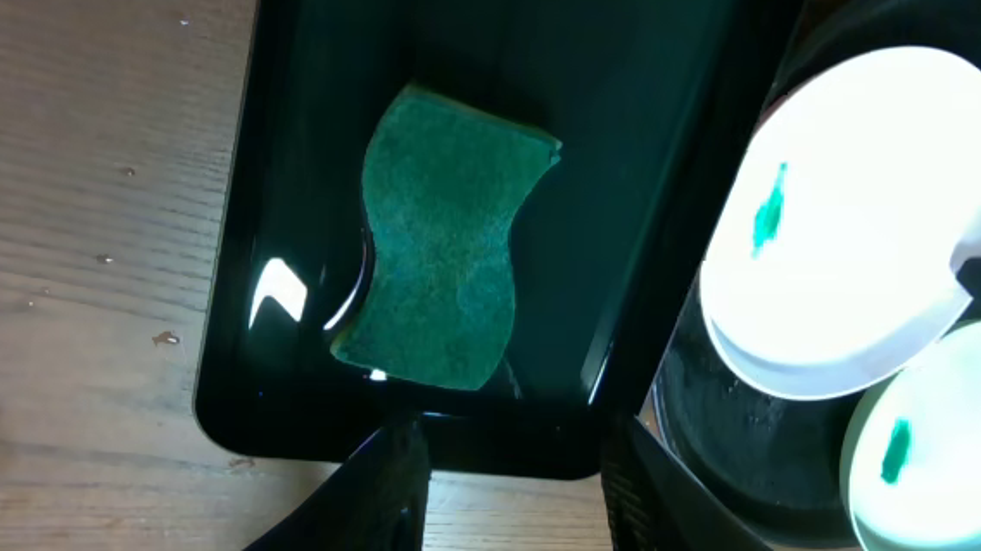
To slide the mint plate at (924, 449) away from the centre of the photo, which side of it should you push on, right or left?
A. left
B. right
A
From which side should air be blown at the smaller rectangular black tray at (304, 139) to move it away from the photo's middle, right or left?
A. right
B. left
A
